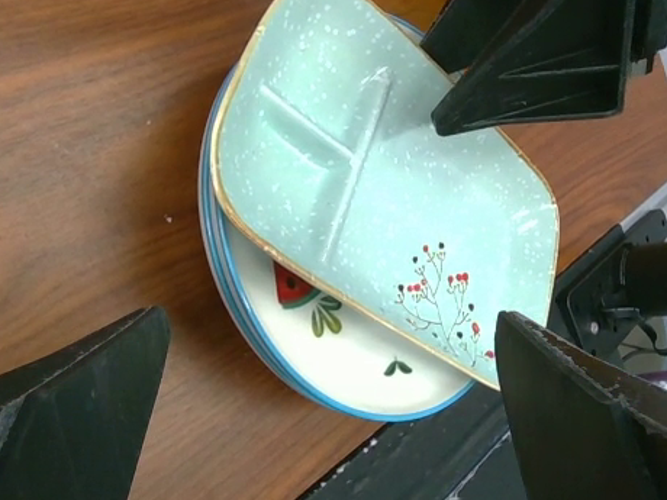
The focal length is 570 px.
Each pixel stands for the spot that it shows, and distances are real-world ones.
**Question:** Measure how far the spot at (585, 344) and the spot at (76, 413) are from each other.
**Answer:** Approx. 41.7 cm.

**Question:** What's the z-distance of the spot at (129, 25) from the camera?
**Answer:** Approx. 26.8 cm.

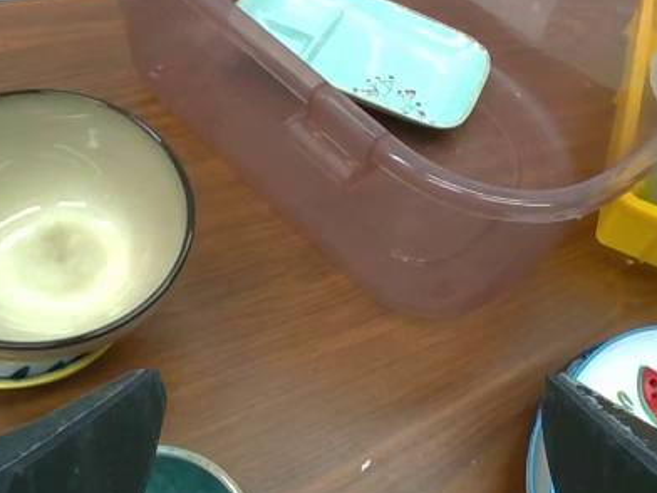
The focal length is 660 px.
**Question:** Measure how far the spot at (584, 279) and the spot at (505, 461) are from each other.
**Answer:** Approx. 16.7 cm.

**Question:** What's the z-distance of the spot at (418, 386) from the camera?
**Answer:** Approx. 41.2 cm.

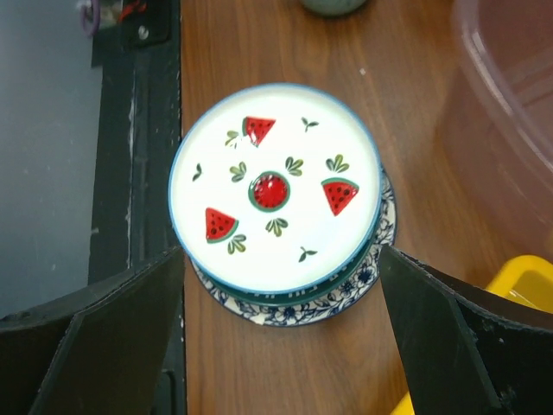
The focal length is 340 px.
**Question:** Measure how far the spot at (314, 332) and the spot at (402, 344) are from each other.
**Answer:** Approx. 22.1 cm.

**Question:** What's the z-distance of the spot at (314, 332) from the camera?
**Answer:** Approx. 33.1 cm.

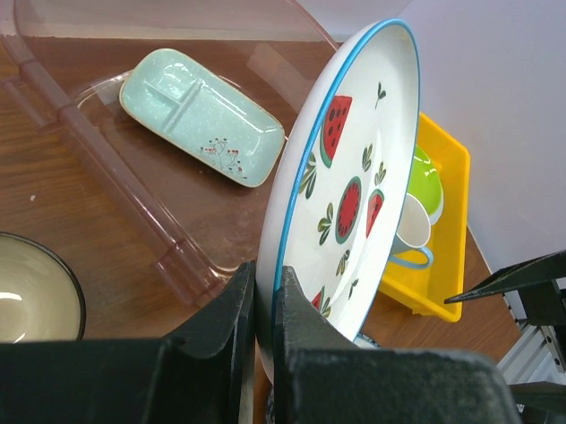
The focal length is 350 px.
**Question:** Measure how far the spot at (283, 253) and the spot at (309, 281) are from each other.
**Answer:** Approx. 7.9 cm.

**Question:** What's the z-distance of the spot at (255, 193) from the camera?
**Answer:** Approx. 50.5 cm.

